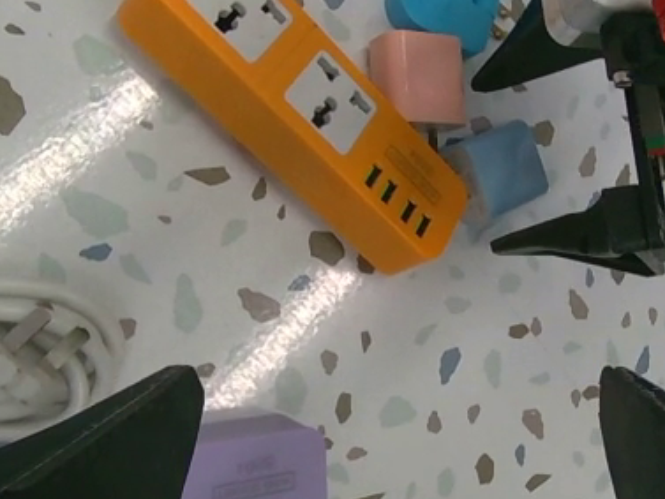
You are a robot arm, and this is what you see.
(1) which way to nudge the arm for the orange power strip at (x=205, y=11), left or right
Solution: left
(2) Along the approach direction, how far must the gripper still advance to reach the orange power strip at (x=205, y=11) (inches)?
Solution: 6.2
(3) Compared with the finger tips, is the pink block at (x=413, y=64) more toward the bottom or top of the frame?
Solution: top
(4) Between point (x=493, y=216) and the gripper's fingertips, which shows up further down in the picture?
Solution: the gripper's fingertips
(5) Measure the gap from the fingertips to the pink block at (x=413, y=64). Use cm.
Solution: 20.0
